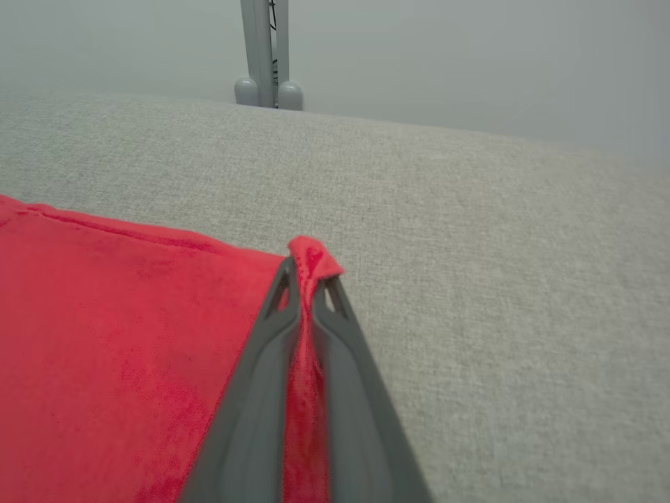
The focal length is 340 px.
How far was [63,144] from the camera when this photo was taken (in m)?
0.203

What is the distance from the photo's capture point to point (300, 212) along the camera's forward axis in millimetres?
182

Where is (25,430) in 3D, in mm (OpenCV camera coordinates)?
(-104, 60, 102)

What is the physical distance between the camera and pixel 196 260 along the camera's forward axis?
0.152m

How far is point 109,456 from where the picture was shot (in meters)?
0.102

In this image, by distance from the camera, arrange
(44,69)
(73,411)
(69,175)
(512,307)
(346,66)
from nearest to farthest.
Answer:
(73,411)
(512,307)
(69,175)
(346,66)
(44,69)

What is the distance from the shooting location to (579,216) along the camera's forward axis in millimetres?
208

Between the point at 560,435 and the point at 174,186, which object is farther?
the point at 174,186

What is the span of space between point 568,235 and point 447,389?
0.404ft

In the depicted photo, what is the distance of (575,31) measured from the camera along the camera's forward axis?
410 mm

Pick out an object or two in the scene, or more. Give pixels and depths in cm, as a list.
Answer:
- garment [38, 328]: 12.3 cm

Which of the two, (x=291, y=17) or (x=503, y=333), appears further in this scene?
(x=291, y=17)

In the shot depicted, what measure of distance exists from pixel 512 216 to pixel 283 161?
0.457 ft

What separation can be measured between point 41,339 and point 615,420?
0.224 m

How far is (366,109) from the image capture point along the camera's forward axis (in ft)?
1.724

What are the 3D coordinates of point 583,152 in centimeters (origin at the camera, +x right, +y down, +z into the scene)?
(18.9, -7.5, 26.6)

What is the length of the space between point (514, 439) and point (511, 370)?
0.085 feet

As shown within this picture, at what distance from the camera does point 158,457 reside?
0.339ft
